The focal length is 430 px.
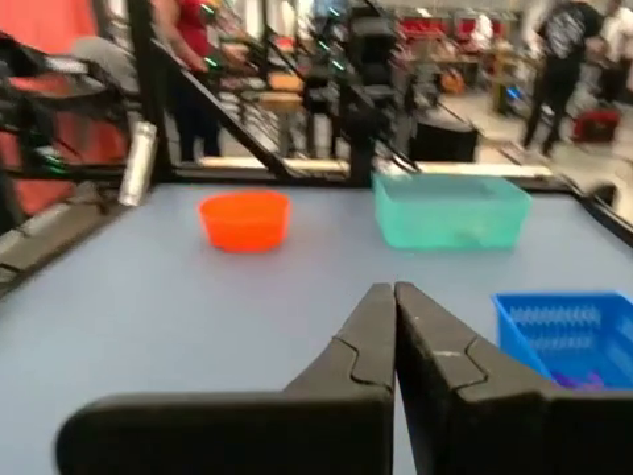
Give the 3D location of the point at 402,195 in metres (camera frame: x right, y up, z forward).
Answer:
(0.134, 0.064, 0.650)

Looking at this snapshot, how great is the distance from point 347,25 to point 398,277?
35.6 centimetres

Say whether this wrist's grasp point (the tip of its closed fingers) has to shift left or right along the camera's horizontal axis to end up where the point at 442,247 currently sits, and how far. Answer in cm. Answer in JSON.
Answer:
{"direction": "right", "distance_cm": 13.7}

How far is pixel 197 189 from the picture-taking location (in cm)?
76.8

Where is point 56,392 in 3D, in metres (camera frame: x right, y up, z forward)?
(-0.187, -0.112, 0.322)

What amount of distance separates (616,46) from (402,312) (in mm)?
4227

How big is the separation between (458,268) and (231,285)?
0.25 meters

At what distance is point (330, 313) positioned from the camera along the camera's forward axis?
1.306 feet

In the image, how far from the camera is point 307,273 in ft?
1.53

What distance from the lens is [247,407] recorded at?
0.114 ft

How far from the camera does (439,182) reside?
648mm

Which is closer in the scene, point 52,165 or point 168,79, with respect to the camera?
point 168,79

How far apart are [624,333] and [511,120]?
3.74 meters

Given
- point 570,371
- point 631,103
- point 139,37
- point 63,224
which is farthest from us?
point 631,103

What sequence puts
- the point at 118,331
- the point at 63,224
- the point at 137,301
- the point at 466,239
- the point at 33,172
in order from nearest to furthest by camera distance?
the point at 118,331, the point at 137,301, the point at 466,239, the point at 63,224, the point at 33,172

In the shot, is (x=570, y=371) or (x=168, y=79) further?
(x=168, y=79)

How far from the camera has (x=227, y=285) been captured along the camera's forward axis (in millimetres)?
450

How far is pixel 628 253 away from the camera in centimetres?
48.9

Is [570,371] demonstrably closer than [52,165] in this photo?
Yes

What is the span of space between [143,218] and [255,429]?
655mm

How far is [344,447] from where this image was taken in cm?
3.5

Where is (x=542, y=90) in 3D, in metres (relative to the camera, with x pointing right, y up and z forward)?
(1.707, 1.109, 3.072)

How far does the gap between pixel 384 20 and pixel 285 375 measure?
18.10 inches

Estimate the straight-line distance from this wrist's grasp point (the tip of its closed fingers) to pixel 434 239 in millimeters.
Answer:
430

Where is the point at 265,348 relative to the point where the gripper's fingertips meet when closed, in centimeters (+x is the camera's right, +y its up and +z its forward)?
(-6.0, -7.4, 24.9)

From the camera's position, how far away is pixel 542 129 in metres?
3.23

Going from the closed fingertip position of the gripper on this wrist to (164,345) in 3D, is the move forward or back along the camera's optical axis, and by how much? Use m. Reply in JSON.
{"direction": "forward", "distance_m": 0.258}
